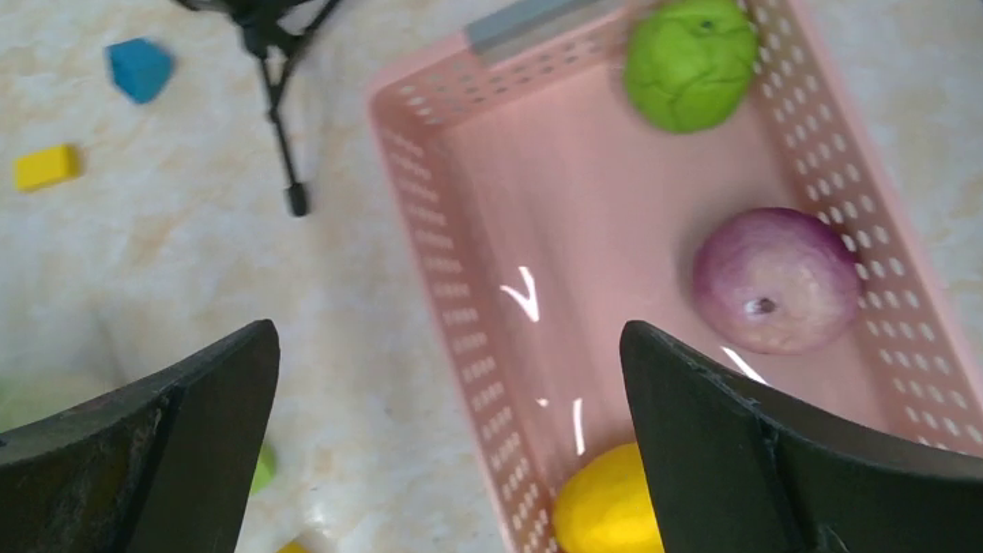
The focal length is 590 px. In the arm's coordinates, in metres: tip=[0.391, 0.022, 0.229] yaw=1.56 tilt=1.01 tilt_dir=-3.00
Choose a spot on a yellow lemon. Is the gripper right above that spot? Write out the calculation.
Yellow lemon: pixel (602, 511)
Where the gripper would land: (542, 326)
Error right in the image ≈ 0.034 m
Error up in the image ≈ -0.089 m
Image right, in the arm's axes = (cos(yaw), sin(yaw)) = (cos(1.56), sin(1.56)) = (0.011, 1.000)
Image up, in the arm's axes = (-sin(yaw), cos(yaw)) = (-1.000, 0.011)
Move = error right × image right + error up × image up = 0.034 × (0.011, 1.000) + (-0.089) × (-1.000, 0.011) = (0.089, 0.033) m
Goal = tip + move = (0.391, 0.022) + (0.089, 0.033) = (0.480, 0.055) m
Distance to move = √(0.089² + 0.033²) = 0.095 m
Lined up (within 0.02 m)? 0.095 ≥ 0.02, so no
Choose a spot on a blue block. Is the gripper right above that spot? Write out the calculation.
Blue block: pixel (140, 64)
Where the gripper would land: (542, 326)
Error right in the image ≈ -0.278 m
Error up in the image ≈ 0.184 m
Image right, in the arm's axes = (cos(yaw), sin(yaw)) = (cos(1.56), sin(1.56)) = (0.011, 1.000)
Image up, in the arm's axes = (-sin(yaw), cos(yaw)) = (-1.000, 0.011)
Move = error right × image right + error up × image up = -0.278 × (0.011, 1.000) + 0.184 × (-1.000, 0.011) = (-0.187, -0.276) m
Goal = tip + move = (0.391, 0.022) + (-0.187, -0.276) = (0.204, -0.254) m
Distance to move = √((-0.187)² + (-0.276)²) = 0.333 m
Lined up (within 0.02 m)? 0.333 ≥ 0.02, so no
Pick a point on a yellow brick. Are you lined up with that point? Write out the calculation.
Yellow brick: pixel (49, 166)
Where the gripper would land: (542, 326)
Error right in the image ≈ -0.368 m
Error up in the image ≈ 0.119 m
Image right, in the arm's axes = (cos(yaw), sin(yaw)) = (cos(1.56), sin(1.56)) = (0.011, 1.000)
Image up, in the arm's axes = (-sin(yaw), cos(yaw)) = (-1.000, 0.011)
Move = error right × image right + error up × image up = -0.368 × (0.011, 1.000) + 0.119 × (-1.000, 0.011) = (-0.123, -0.367) m
Goal = tip + move = (0.391, 0.022) + (-0.123, -0.367) = (0.268, -0.345) m
Distance to move = √((-0.123)² + (-0.367)²) = 0.387 m
Lined up (within 0.02 m)? 0.387 ≥ 0.02, so no
